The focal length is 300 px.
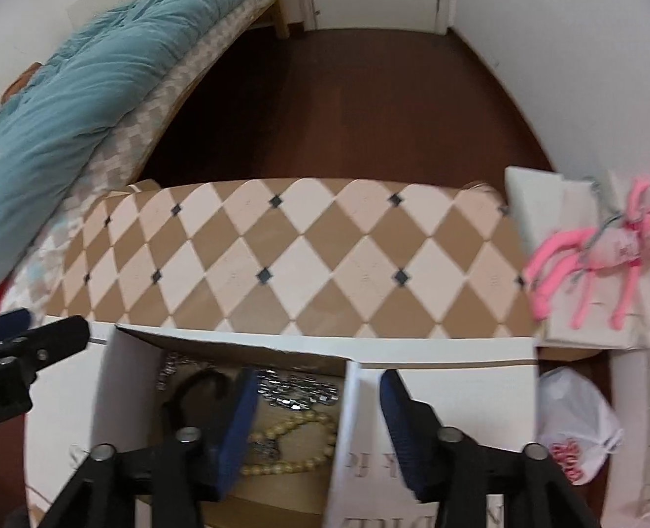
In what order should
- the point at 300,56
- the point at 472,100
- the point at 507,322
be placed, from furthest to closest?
the point at 300,56 > the point at 472,100 > the point at 507,322

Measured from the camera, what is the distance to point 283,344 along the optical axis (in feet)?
0.789

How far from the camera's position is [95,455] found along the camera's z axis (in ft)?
0.174

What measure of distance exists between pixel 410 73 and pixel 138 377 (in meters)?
1.556

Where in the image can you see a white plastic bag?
[576,421]

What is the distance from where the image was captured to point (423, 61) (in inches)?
50.88

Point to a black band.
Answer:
(194, 392)

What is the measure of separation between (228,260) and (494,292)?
0.819 feet

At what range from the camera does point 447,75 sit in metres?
1.220

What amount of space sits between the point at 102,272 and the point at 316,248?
26.1 cm

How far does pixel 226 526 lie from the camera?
0.409 feet

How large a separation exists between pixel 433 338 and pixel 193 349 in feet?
0.618

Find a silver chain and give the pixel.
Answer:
[300,389]

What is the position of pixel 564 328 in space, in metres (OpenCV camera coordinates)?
(0.467, 0.108, 0.443)

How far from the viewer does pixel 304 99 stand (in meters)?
1.150

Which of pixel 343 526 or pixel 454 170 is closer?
pixel 343 526

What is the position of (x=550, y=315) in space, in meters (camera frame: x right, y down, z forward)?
(0.429, 0.084, 0.454)

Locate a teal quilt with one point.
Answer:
(73,101)

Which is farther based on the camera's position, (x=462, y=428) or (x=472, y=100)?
(x=472, y=100)

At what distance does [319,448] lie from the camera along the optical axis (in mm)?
197

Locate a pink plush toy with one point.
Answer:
(605,254)

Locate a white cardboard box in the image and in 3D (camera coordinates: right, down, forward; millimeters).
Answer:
(444,407), at (95, 109, 206)

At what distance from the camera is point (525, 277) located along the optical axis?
24.8cm
